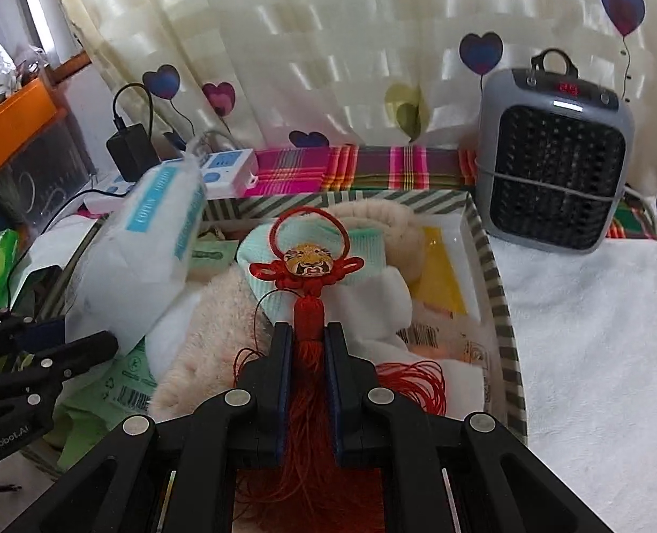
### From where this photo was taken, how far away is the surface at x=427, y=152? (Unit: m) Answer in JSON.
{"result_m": 0.338}

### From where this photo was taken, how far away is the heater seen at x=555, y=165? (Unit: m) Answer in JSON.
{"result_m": 0.171}

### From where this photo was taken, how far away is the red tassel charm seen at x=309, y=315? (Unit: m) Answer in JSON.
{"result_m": 0.118}

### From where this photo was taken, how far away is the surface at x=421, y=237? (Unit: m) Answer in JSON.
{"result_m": 0.187}

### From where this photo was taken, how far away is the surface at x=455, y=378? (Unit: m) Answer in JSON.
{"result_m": 0.117}

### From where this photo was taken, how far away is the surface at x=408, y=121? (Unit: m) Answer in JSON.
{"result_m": 0.326}

